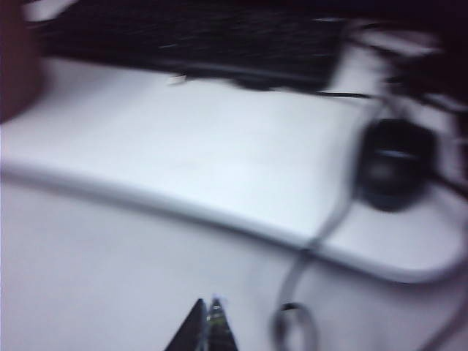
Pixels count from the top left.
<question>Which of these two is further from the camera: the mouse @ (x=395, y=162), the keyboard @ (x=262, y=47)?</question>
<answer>The keyboard sits farther back.</answer>
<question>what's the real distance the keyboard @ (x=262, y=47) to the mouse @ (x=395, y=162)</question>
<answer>Approximately 24.0 centimetres.</answer>
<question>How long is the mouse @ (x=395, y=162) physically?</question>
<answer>around 7.9 centimetres</answer>
